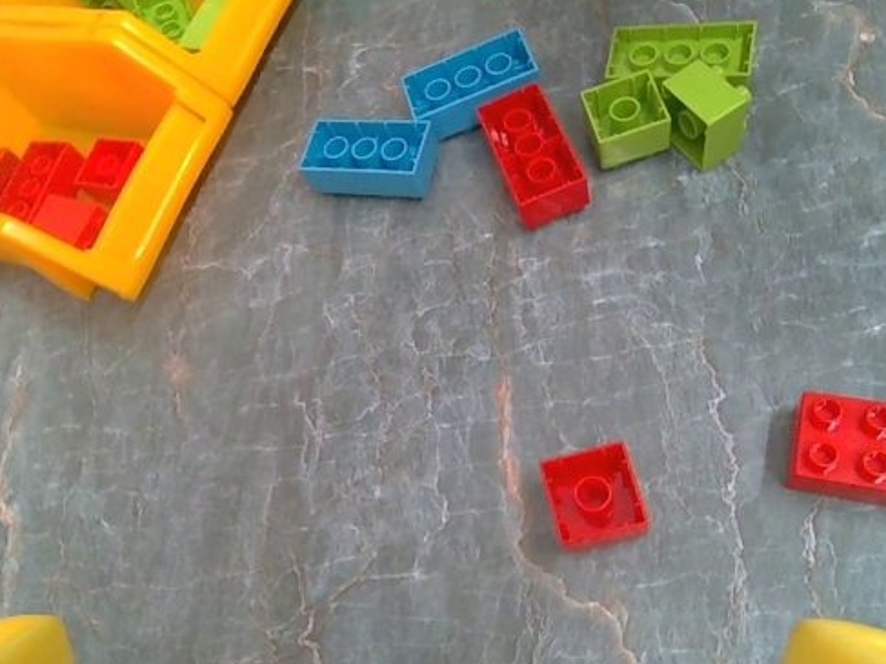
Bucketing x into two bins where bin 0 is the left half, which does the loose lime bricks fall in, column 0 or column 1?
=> column 1
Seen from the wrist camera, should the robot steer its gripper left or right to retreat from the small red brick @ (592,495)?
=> left
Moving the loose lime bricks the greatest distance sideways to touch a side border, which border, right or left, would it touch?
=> left
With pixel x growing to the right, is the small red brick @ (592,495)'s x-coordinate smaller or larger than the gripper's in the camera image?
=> larger
